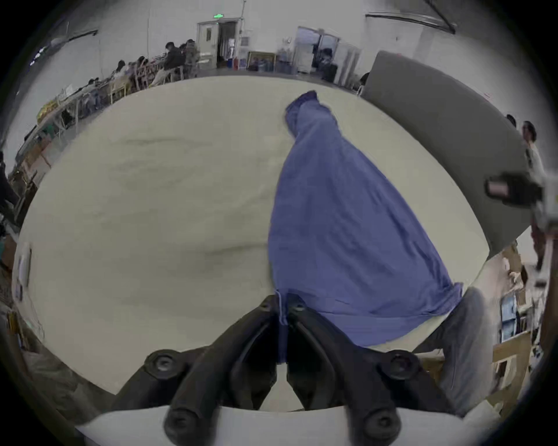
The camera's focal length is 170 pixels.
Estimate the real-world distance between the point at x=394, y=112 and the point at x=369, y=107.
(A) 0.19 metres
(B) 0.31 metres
(A)
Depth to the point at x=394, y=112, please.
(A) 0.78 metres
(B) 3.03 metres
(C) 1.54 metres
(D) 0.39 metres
(A)
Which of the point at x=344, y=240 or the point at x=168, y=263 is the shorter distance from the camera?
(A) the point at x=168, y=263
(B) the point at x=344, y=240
(A)
